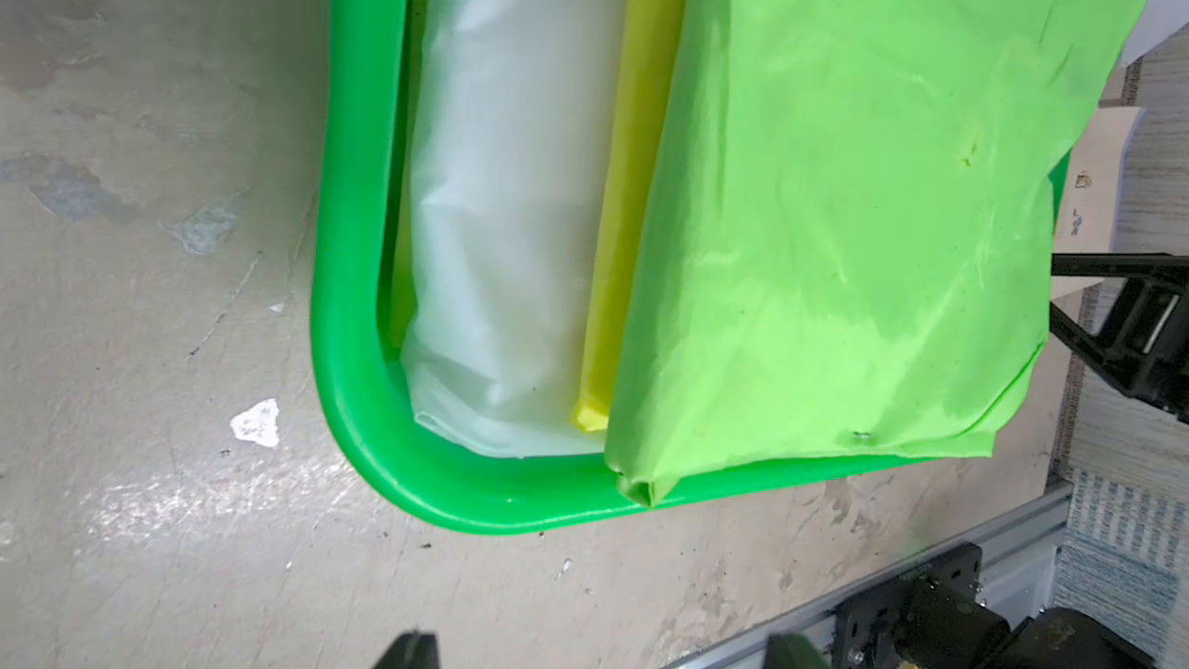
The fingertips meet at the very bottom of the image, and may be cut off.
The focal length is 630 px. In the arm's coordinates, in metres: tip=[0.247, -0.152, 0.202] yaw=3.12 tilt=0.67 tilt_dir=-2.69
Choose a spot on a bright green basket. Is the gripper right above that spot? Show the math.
Bright green basket: at (451, 485)
Going straight down, the gripper lands at: (424, 466)
Error right in the image: about 0.007 m
Error up in the image: about -0.008 m
Image right, in the arm's axes = (cos(yaw), sin(yaw)) = (cos(3.12), sin(3.12)) = (-1.000, 0.022)
Image up, in the arm's axes = (-sin(yaw), cos(yaw)) = (-0.022, -1.000)
Move = error right * image right + error up * image up = 0.007 * (-1.000, 0.022) + (-0.008) * (-0.022, -1.000) = (-0.007, 0.008) m
New position = tip + move = (0.247, -0.152) + (-0.007, 0.008) = (0.240, -0.144) m
Distance to move = sqrt((-0.007)^2 + 0.008^2) = 0.011 m
Lined up (within 0.02 m)? 0.011 < 0.02, so yes
